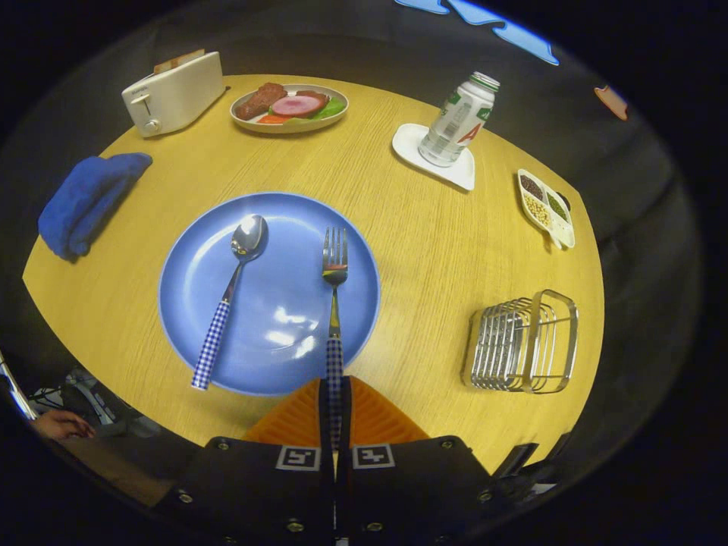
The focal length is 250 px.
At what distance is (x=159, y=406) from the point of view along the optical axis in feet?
0.491

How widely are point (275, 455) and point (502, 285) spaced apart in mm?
311

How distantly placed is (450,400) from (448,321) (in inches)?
3.86

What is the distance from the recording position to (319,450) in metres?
0.061

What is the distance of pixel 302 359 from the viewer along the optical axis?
0.648 feet

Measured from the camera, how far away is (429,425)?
0.668 feet

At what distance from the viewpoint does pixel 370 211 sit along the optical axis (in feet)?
0.932

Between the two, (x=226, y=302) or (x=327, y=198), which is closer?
(x=226, y=302)

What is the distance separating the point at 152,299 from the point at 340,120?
0.422 m

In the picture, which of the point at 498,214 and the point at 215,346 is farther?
the point at 498,214

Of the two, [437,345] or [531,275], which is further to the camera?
[531,275]

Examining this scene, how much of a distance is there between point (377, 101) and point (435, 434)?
654 mm

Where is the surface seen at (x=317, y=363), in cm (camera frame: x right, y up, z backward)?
(-3.9, -9.0, -19.9)

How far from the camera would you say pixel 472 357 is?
0.228 m

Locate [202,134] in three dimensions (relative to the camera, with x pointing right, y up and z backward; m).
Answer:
(-0.277, 0.292, -0.306)

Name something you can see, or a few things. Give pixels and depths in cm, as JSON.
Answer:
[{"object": "round wood-grain tabletop", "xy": [430, 235], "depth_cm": 28.7}]

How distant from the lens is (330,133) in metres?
0.338

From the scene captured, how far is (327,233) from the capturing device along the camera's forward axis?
25.0 cm
